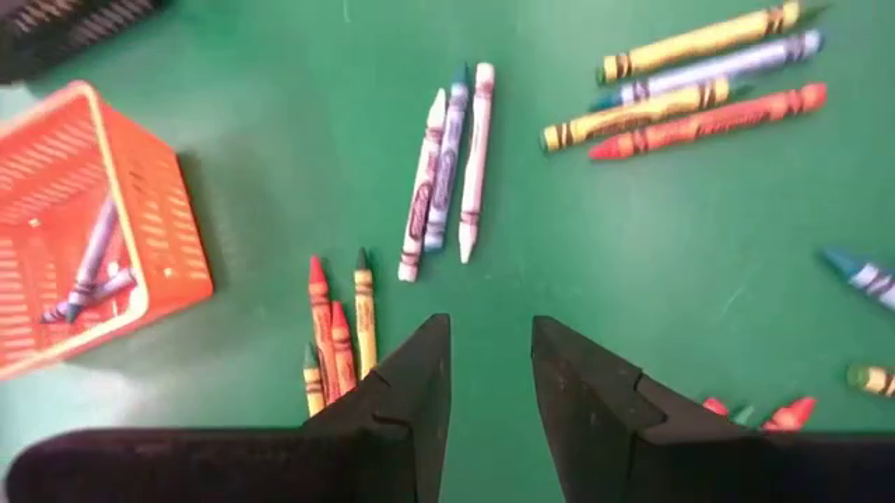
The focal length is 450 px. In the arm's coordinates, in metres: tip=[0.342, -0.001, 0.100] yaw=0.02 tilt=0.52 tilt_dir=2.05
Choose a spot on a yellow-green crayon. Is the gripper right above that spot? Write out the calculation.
Yellow-green crayon: at (610, 120)
Going straight down, the gripper lands at: (529, 321)
Offset right in the picture ~ 0.038 m
Offset up in the picture ~ 0.088 m
Picture right, in the arm's axes = (cos(yaw), sin(yaw)) = (cos(0.02), sin(0.02)) = (1.000, 0.020)
Picture up, in the arm's axes = (-sin(yaw), cos(yaw)) = (-0.020, 1.000)
Move = offset right * picture right + offset up * picture up = 0.038 * (1.000, 0.020) + 0.088 * (-0.020, 1.000) = (0.036, 0.089) m
Target = tip + move = (0.342, -0.001) + (0.036, 0.089) = (0.378, 0.088) m
Length of the move = sqrt(0.036**2 + 0.089**2) = 0.096 m
Lined up (within 0.02 m)? 0.096 >= 0.02, so no
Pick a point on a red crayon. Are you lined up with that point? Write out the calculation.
Red crayon: at (778, 105)
Going straight down, the gripper lands at: (529, 321)
Offset right in the picture ~ 0.103 m
Offset up in the picture ~ 0.088 m
Picture right, in the arm's axes = (cos(yaw), sin(yaw)) = (cos(0.02), sin(0.02)) = (1.000, 0.020)
Picture up, in the arm's axes = (-sin(yaw), cos(yaw)) = (-0.020, 1.000)
Move = offset right * picture right + offset up * picture up = 0.103 * (1.000, 0.020) + 0.088 * (-0.020, 1.000) = (0.101, 0.090) m
Target = tip + move = (0.342, -0.001) + (0.101, 0.090) = (0.443, 0.089) m
Length of the move = sqrt(0.101**2 + 0.090**2) = 0.135 m
Lined up (within 0.02 m)? 0.135 >= 0.02, so no
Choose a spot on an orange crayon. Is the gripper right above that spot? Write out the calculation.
Orange crayon: at (318, 288)
Going straight down, the gripper lands at: (529, 321)
Offset right in the picture ~ -0.104 m
Offset up in the picture ~ 0.015 m
Picture right, in the arm's axes = (cos(yaw), sin(yaw)) = (cos(0.02), sin(0.02)) = (1.000, 0.020)
Picture up, in the arm's axes = (-sin(yaw), cos(yaw)) = (-0.020, 1.000)
Move = offset right * picture right + offset up * picture up = -0.104 * (1.000, 0.020) + 0.015 * (-0.020, 1.000) = (-0.104, 0.013) m
Target = tip + move = (0.342, -0.001) + (-0.104, 0.013) = (0.238, 0.012) m
Length of the move = sqrt((-0.104)**2 + 0.013**2) = 0.105 m
Lined up (within 0.02 m)? 0.105 >= 0.02, so no
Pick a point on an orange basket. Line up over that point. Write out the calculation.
Orange basket: at (79, 155)
Going straight down, the gripper lands at: (529, 321)
Offset right in the picture ~ -0.234 m
Offset up in the picture ~ 0.087 m
Picture right, in the arm's axes = (cos(yaw), sin(yaw)) = (cos(0.02), sin(0.02)) = (1.000, 0.020)
Picture up, in the arm's axes = (-sin(yaw), cos(yaw)) = (-0.020, 1.000)
Move = offset right * picture right + offset up * picture up = -0.234 * (1.000, 0.020) + 0.087 * (-0.020, 1.000) = (-0.236, 0.082) m
Target = tip + move = (0.342, -0.001) + (-0.236, 0.082) = (0.106, 0.081) m
Length of the move = sqrt((-0.236)**2 + 0.082**2) = 0.250 m
Lined up already (within 0.02 m)? 0.250 >= 0.02, so no
